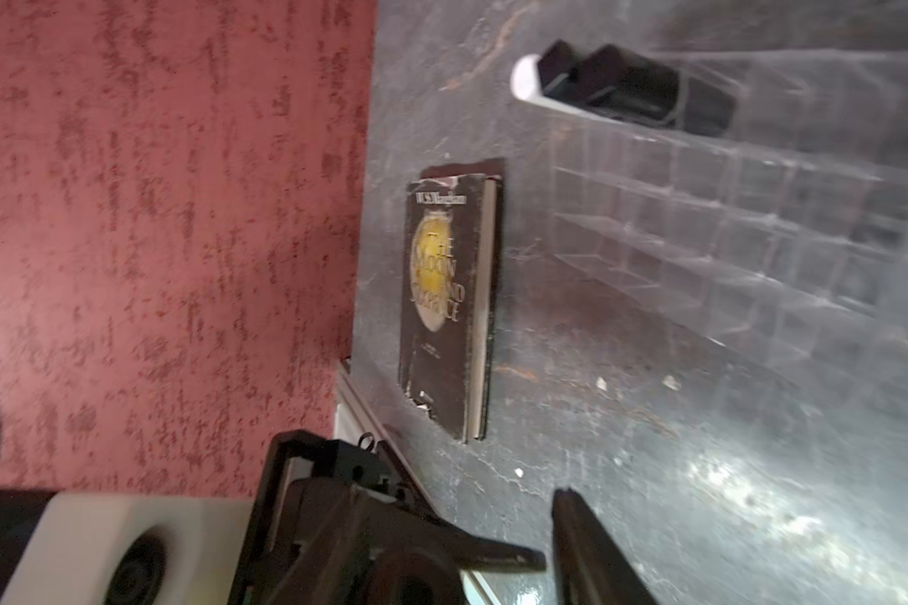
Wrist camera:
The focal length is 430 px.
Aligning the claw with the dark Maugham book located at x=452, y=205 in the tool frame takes 5 millimeters to the left and 38 millimeters down.
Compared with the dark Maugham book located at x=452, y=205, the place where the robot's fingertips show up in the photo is lower.
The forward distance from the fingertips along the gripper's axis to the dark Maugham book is 313 millimeters.
